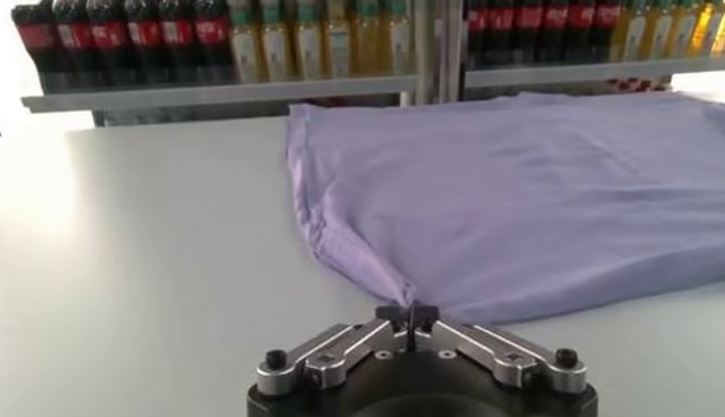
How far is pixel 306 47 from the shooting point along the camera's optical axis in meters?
1.006

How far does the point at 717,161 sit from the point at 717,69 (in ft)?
3.440

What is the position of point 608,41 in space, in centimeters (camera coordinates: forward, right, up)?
(109.5, 63.6, 42.9)

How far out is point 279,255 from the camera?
0.289 meters

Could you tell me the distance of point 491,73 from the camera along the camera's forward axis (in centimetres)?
105.6

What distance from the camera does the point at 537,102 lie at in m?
0.559

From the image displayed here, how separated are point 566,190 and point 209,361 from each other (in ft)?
0.958

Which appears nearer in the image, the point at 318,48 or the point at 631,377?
the point at 631,377

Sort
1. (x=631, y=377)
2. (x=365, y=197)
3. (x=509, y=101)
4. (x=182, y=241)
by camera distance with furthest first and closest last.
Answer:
(x=509, y=101) → (x=365, y=197) → (x=182, y=241) → (x=631, y=377)

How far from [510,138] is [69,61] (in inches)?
38.43

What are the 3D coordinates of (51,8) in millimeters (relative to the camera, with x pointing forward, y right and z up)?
(925, -645, 414)

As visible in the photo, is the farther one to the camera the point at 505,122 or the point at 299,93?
the point at 299,93

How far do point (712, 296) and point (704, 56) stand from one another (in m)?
1.231

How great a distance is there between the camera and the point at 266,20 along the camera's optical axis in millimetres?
981

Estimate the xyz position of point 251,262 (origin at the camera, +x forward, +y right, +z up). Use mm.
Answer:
(284, -71, -34)

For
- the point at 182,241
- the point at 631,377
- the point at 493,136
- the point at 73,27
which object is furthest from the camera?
the point at 73,27

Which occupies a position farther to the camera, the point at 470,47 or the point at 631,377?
the point at 470,47

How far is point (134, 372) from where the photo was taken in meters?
0.210

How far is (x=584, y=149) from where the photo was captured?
1.402 feet

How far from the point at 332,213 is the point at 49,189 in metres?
0.257

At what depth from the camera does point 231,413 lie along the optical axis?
0.620 feet

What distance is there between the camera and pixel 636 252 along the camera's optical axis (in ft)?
0.868

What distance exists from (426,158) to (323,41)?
2.312 feet
